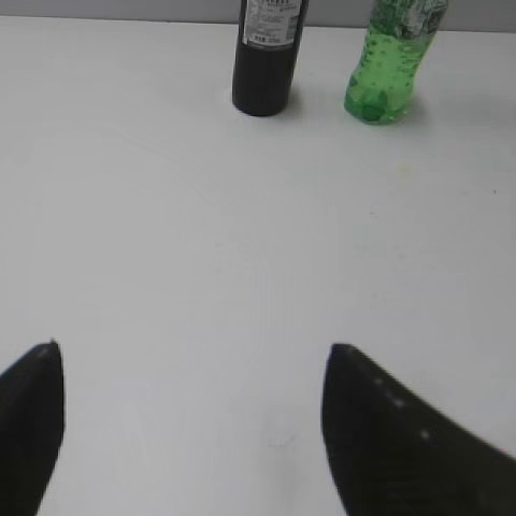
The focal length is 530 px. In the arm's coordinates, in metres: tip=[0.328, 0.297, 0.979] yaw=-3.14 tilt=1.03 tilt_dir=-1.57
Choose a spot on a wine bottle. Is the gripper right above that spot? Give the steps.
Wine bottle: at (267, 55)
Spot straight below the gripper: below the image
Gap right in the image: about 0.073 m
Gap up in the image: about 0.384 m
Image right, in the arm's axes = (cos(yaw), sin(yaw)) = (cos(-3.14), sin(-3.14)) = (-1.000, -0.002)
Image up, in the arm's axes = (-sin(yaw), cos(yaw)) = (0.002, -1.000)
Move = gap right * image right + gap up * image up = 0.073 * (-1.000, -0.002) + 0.384 * (0.002, -1.000) = (-0.072, -0.384) m
Target = tip + move = (0.328, 0.297) + (-0.072, -0.384) = (0.256, -0.087) m
Distance to move = sqrt((-0.072)^2 + (-0.384)^2) = 0.391 m
Lined up (within 0.02 m)? 0.391 >= 0.02, so no
